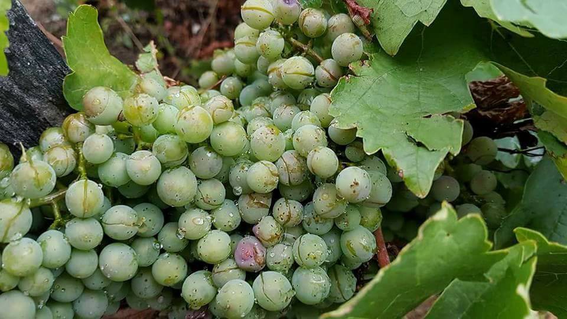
Q: Are the camera and the green grape leaf at (413,98) separated by more than 0.38 m?
[A] Yes
[B] No
A: [B] No
Q: Tell me the distance from the viewpoint to the point at (389,149).
[A] 0.152 m
[B] 0.255 m
A: [B] 0.255 m
Q: Any idea how far the small unripe grape at (102,106) is from the green grape leaf at (413,98)?
[A] 0.103 m
[B] 0.153 m
A: [A] 0.103 m
Q: Depth estimate for the vine stem at (381,248), please.
[A] 0.576 m
[B] 2.409 m
[C] 1.178 m
[D] 0.281 m
A: [D] 0.281 m
Q: Find the distance between the point at (545,127) and the green grape at (33,179).
[A] 0.251 m
[B] 0.168 m
[C] 0.375 m
A: [B] 0.168 m
